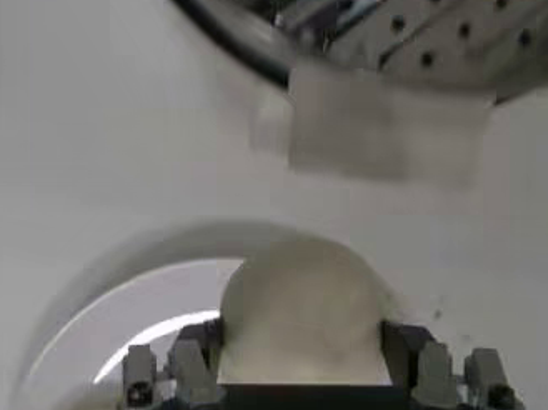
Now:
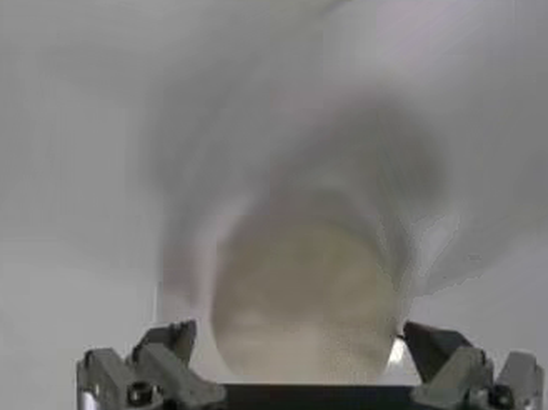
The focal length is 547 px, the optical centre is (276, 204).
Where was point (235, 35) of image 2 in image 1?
[57, 279]
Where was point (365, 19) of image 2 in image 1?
[132, 290]
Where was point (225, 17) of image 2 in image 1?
[50, 267]
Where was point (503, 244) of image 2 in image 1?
out of view
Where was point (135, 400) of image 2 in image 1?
on the gripper
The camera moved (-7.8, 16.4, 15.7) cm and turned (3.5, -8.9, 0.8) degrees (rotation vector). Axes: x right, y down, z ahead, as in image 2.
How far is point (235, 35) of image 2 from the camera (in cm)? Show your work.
Same point in image 1: (57, 279)
Lens distortion: small
Corrected for the turn = (57, 279) rotated by (-3.5, 8.9, -0.8) degrees = (150, 311)
Parallax in y = 311 - 35 = 276 px
Pixels from centre = 311 - 204 = 107 px
Depth = (focal length * move down - pixels from centre * move ahead) / parallax = (547 * 16.4 - 107 * 15.7) / 276 = (8970.8 - 1679.9) / 276 = 7290.9 / 276 = 26.4 cm
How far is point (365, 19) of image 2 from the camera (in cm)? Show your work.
Same point in image 1: (132, 290)
Lens distortion: small
Corrected for the turn = (132, 290) rotated by (-3.5, 8.9, -0.8) degrees = (220, 323)
Parallax in y = 323 - 19 = 304 px
Pixels from centre = 323 - 204 = 119 px
Depth = (focal length * move down - pixels from centre * move ahead) / parallax = (547 * 16.4 - 119 * 15.7) / 304 = (8970.8 - 1868.3) / 304 = 7102.5 / 304 = 23.4 cm
